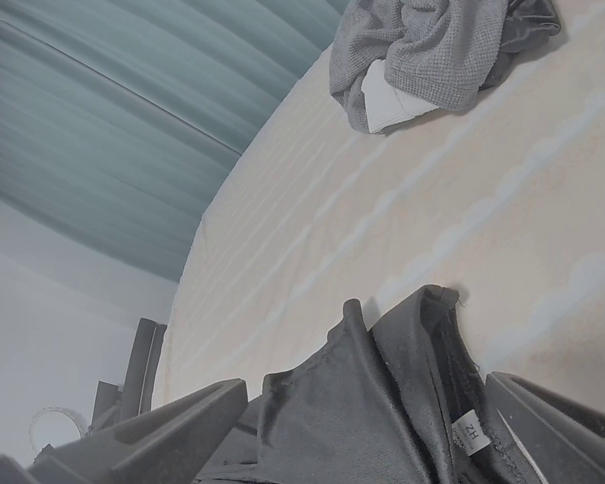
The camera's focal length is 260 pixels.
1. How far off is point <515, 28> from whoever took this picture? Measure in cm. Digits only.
12.7
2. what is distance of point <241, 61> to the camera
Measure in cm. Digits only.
126.8
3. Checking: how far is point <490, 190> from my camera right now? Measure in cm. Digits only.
14.0
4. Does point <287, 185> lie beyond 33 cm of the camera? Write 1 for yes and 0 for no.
1
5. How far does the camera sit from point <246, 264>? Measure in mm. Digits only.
483
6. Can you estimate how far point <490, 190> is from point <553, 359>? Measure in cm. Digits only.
11.0
